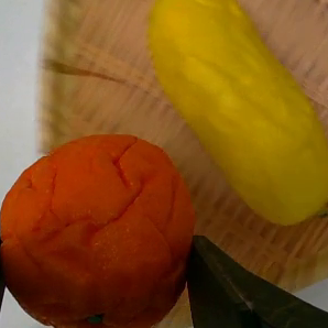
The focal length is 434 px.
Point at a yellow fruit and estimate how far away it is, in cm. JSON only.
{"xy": [241, 95], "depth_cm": 17.8}
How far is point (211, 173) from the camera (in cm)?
22.0
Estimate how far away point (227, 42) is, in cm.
18.0
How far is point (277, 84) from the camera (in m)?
0.18
